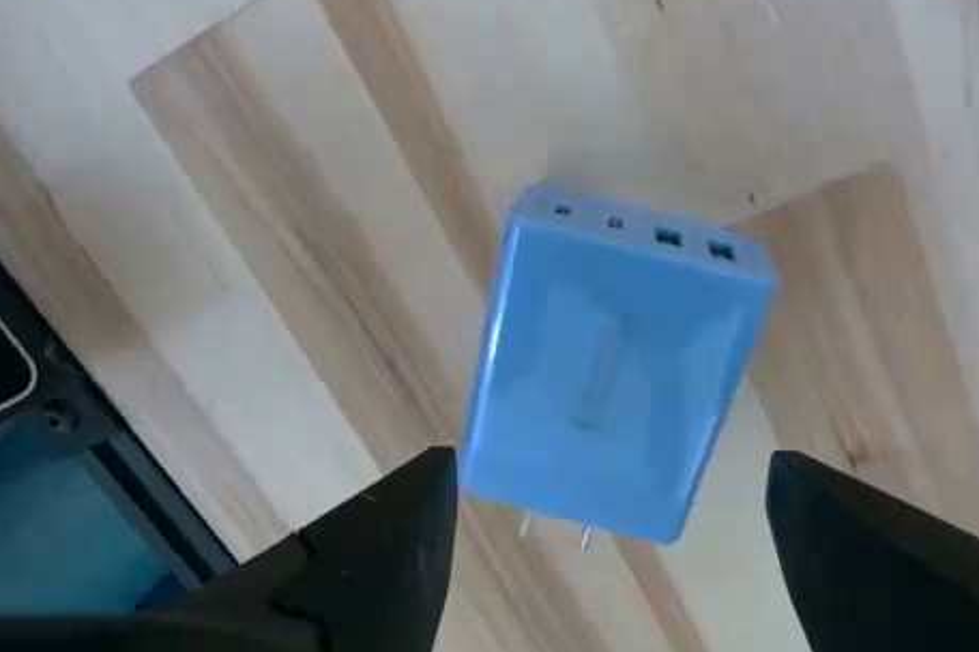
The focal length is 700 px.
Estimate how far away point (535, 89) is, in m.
0.122
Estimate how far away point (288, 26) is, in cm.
12.3
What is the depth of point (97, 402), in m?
0.162
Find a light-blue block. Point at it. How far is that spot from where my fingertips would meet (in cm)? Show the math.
Where the fingertips would meet: at (617, 481), depth ≈ 10.9 cm
Light-blue block: at (636, 290), depth ≈ 10.8 cm
Forward = object depth - fingertip depth = 10.8 - 10.9 = -0.1 cm
Right of the fingertips ≈ 0.3 cm
Down from the fingertips ≈ -3.0 cm
Distance = √(forward² + right² + down²) = √((-0.1)² + 0.3² + (-3.0)²) = 3.0 cm
